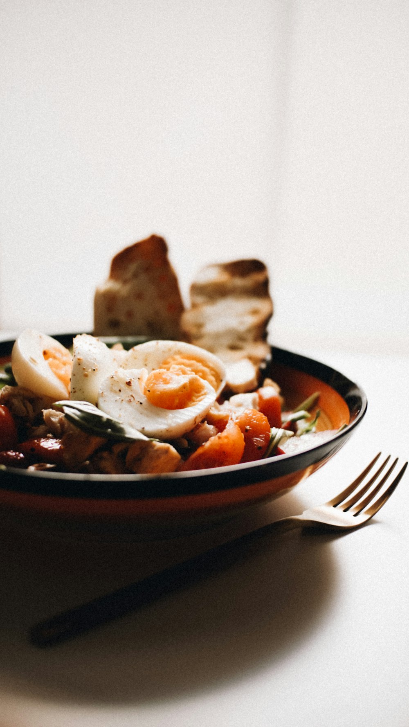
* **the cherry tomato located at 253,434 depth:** 328 millimetres.
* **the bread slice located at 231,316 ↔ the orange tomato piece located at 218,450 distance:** 196 millimetres.
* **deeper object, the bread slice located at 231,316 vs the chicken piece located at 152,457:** The bread slice.
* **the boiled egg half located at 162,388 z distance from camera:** 329 millimetres.
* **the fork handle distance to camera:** 267 millimetres.
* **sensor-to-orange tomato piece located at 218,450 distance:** 300 millimetres.
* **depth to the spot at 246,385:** 410 millimetres.
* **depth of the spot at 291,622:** 269 millimetres.
